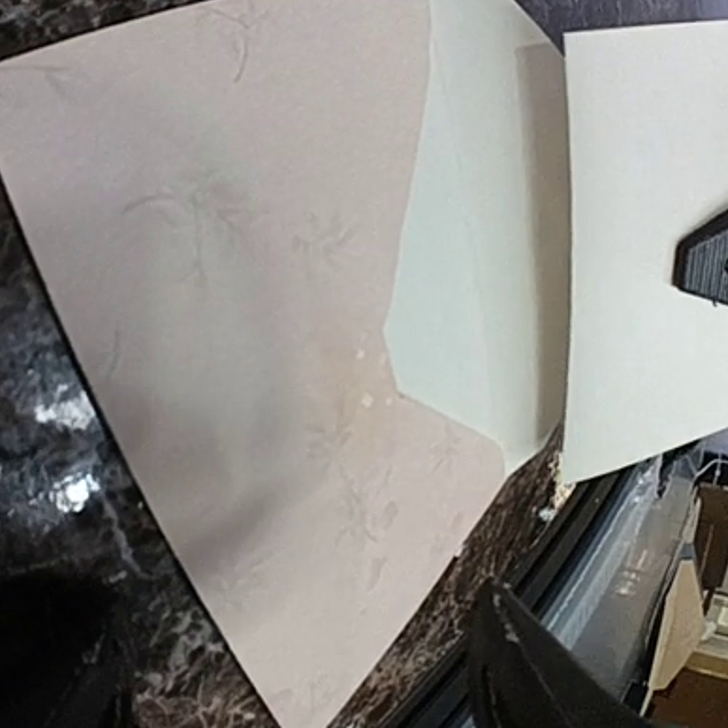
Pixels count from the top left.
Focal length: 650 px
To bring the fingertips to the sheet @ x=691, y=111, the gripper must move 4 in right, 3 in up and 3 in forward.
The sideways and vertical offset from the gripper's axis to the cream envelope @ x=290, y=192 is 0 in left and 2 in up.
The cream envelope @ x=290, y=192 lies ahead of the gripper tips, along the gripper axis, by 2 in.
